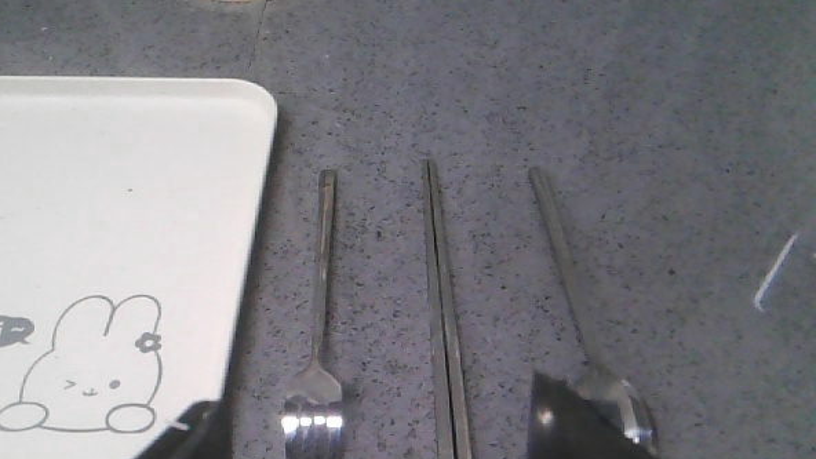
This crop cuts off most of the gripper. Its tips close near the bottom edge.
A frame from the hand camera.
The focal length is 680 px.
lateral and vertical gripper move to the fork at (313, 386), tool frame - left: 2.9 cm, down: 8.2 cm
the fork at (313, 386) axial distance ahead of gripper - 15.5 cm
